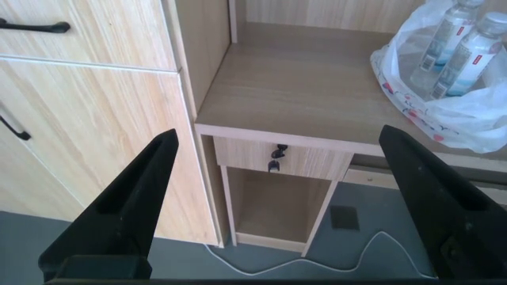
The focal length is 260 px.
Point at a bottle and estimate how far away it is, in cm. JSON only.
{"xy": [479, 47], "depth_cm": 41.0}
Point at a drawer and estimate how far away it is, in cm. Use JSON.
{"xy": [116, 36], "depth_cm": 39.1}
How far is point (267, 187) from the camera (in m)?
1.057
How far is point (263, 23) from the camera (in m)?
0.772
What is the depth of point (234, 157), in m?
0.579
